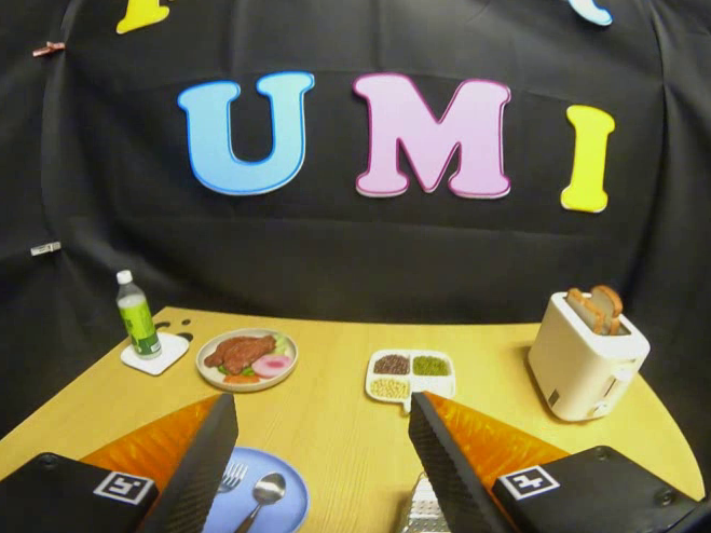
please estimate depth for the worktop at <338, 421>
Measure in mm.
Measured from the camera, the worktop at <338, 421> is 488 mm away.

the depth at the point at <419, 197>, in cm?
The point at <419, 197> appears at a camera distance of 74.5 cm.

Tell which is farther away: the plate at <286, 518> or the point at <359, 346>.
Comparing how far the plate at <286, 518> and the point at <359, 346> are from the camera, the farther is the point at <359, 346>.

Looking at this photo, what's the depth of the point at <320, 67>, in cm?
Relative to the camera, the point at <320, 67> sits at a depth of 64.0 cm.

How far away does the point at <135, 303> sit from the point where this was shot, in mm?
From where the picture was taken, the point at <135, 303> is about 581 mm away.

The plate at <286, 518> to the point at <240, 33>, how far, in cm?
Measured point to point, the plate at <286, 518> and the point at <240, 33> are 100.1 cm apart.

